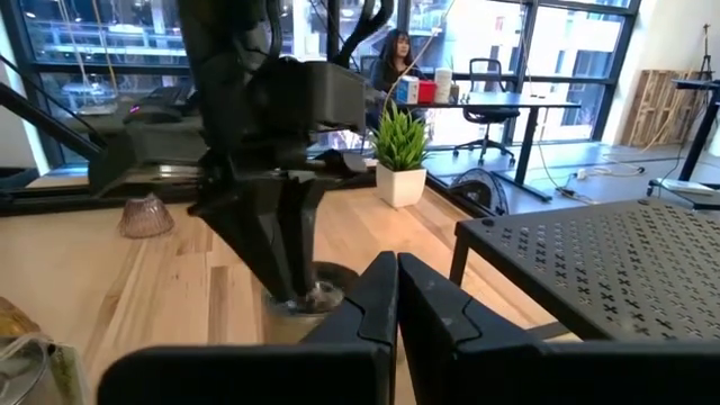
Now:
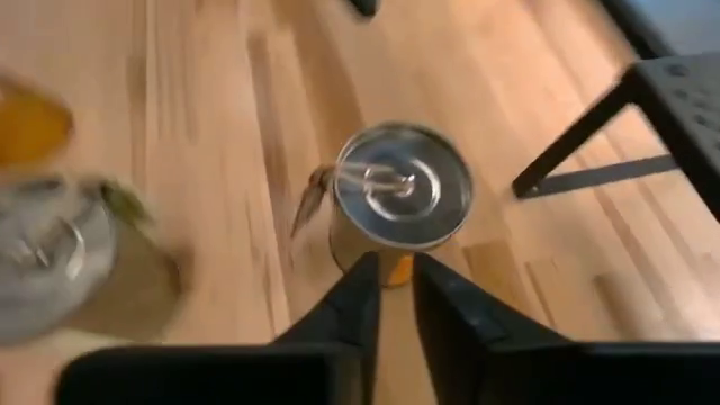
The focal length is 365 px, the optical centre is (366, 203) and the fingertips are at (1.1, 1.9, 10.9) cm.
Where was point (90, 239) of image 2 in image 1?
[17, 384]
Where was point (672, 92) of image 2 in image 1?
[483, 232]
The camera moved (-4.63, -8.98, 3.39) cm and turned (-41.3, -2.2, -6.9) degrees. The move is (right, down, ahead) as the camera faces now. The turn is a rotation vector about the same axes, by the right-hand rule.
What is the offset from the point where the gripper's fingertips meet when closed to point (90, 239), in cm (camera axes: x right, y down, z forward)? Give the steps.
In image 1: (17, 384)
Lens distortion: small
With the camera's turn undone = (17, 384) rotated by (41.3, 2.2, 6.9) degrees = (53, 65)
Shift in y = 65 - 239 = -174 px
Pixels from centre = 65 - 203 = -138 px
Depth = (focal length * move down - pixels from centre * move ahead) / shift = (365 * (-8.98) - (-138) * 3.39) / (-174) = (-3277.7 - (-467.82)) / (-174) = -2809.88 / (-174) = 16.1 cm
Right of the camera = (x - centre x) * depth / focal length = (90 - 366) * 16.1 / 365 = -12.2 cm
Down from the camera = (y - centre y) * depth / focal length = (239 - 203) * 16.1 / 365 = 1.6 cm
From the fingertips = (right, down, depth) - fingertips = (-12.2, 1.6, 16.1) - (1.1, 1.9, 10.9) = (-13.3, -0.3, 5.2) cm
Between the fingers? no
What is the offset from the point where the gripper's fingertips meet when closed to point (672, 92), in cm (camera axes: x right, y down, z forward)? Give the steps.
In image 1: (483, 232)
Lens distortion: small
With the camera's turn undone = (483, 232) rotated by (41.3, 2.2, 6.9) degrees = (541, -50)
Shift in y = -50 - 92 = -142 px
Pixels from centre = -50 - 203 = -253 px
Depth = (focal length * move down - pixels from centre * move ahead) / shift = (365 * (-8.98) - (-253) * 3.39) / (-142) = (-3277.7 - (-857.67)) / (-142) = -2420.03 / (-142) = 17.0 cm
Right of the camera: about 14.5 cm
Down from the camera: about -5.2 cm
From the fingertips = (right, down, depth) - fingertips = (14.5, -5.2, 17.0) - (1.1, 1.9, 10.9) = (13.4, -7.1, 6.1) cm
Between the fingers? no
